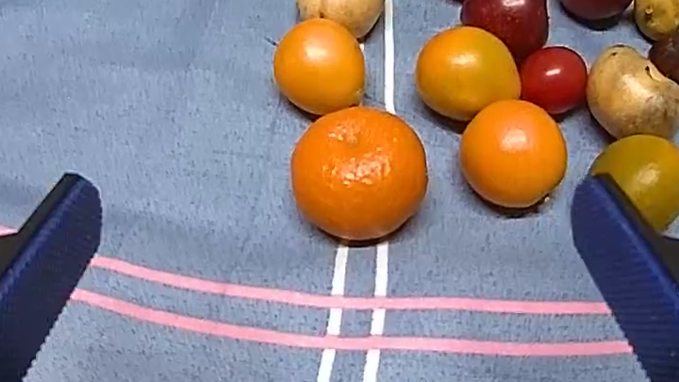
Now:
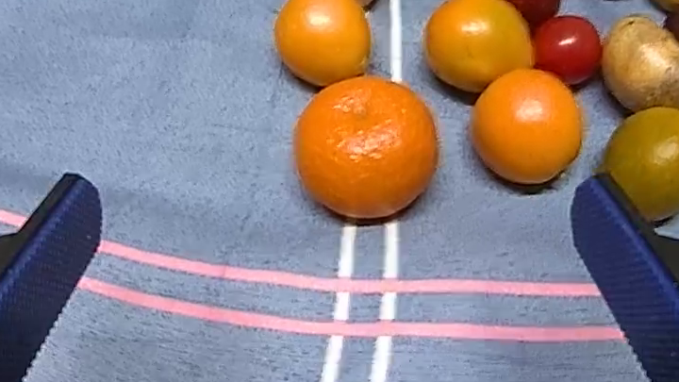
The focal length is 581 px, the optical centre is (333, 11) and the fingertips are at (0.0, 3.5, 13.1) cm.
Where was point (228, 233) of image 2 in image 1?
[229, 254]
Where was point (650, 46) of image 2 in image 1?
[632, 77]
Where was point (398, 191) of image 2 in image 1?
[389, 214]
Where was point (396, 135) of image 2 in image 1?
[387, 162]
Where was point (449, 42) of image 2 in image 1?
[439, 74]
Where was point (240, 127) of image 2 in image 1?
[241, 154]
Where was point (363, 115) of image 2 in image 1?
[355, 143]
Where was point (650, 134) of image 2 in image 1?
[631, 160]
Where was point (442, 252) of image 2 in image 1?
[430, 272]
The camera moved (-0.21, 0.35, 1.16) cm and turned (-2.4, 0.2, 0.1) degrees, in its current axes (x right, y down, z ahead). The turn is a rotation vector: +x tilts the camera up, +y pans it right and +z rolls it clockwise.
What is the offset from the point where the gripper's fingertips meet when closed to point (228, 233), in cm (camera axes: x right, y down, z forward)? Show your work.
In image 1: (229, 254)
Lens distortion: too large to triangulate
Depth ≈ 17.3 cm
Right of the camera ≈ -3.3 cm
Down from the camera ≈ 7.0 cm
Offset = (right, down, depth) − fingertips = (-3.3, 7.0, 17.3) − (0.0, 3.5, 13.1) = (-3.3, 3.5, 4.2) cm
Between the fingers? no
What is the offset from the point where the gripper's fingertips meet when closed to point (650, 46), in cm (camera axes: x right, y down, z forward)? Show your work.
In image 1: (632, 77)
Lens distortion: too large to triangulate
Depth ≈ 18.9 cm
Right of the camera ≈ 11.6 cm
Down from the camera ≈ 1.3 cm
Offset = (right, down, depth) − fingertips = (11.6, 1.3, 18.9) − (0.0, 3.5, 13.1) = (11.6, -2.2, 5.8) cm
Between the fingers? no
